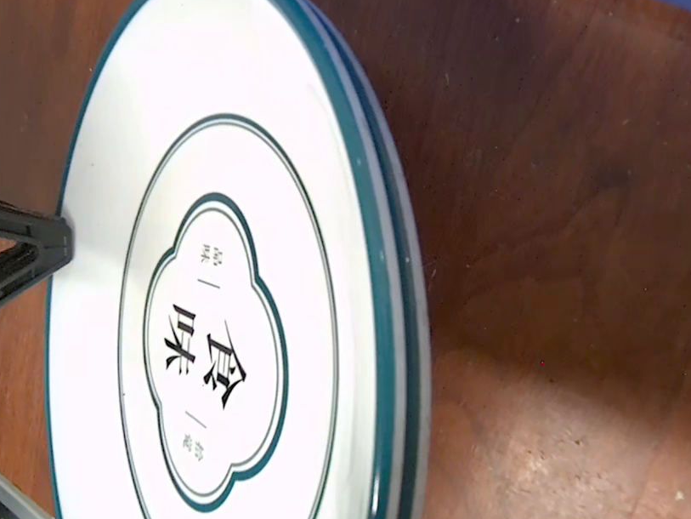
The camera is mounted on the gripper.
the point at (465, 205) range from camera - 0.167 metres
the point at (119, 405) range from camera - 0.207 metres
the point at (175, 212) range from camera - 0.185 metres
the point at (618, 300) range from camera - 0.150 metres
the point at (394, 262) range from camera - 0.099 metres
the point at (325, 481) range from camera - 0.121 metres
